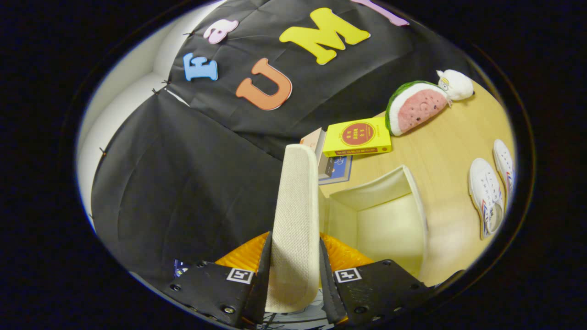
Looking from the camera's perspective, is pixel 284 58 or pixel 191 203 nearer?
pixel 284 58

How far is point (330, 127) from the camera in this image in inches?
25.24

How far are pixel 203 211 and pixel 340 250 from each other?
0.897m

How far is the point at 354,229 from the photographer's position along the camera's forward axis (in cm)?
35.5

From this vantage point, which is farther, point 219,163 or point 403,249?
point 219,163

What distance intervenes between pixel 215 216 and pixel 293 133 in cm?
79.0

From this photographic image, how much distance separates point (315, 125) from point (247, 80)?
21.14 inches

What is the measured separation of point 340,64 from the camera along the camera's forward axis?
1.713 ft

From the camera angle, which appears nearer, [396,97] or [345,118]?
[396,97]

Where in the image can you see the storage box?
(415, 201)

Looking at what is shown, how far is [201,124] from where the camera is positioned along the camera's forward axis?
2.687 feet

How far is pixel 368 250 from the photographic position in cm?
30.0

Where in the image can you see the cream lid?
[295,211]

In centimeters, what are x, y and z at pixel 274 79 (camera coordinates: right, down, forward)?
(-13.0, -56.5, 67.5)

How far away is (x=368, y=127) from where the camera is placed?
1.699 ft

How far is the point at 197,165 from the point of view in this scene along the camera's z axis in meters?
0.767

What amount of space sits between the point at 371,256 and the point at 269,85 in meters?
0.979

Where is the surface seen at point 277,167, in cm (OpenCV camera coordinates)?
(-14.8, 0.1, 108.0)

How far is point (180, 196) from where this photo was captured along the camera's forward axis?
0.655 meters
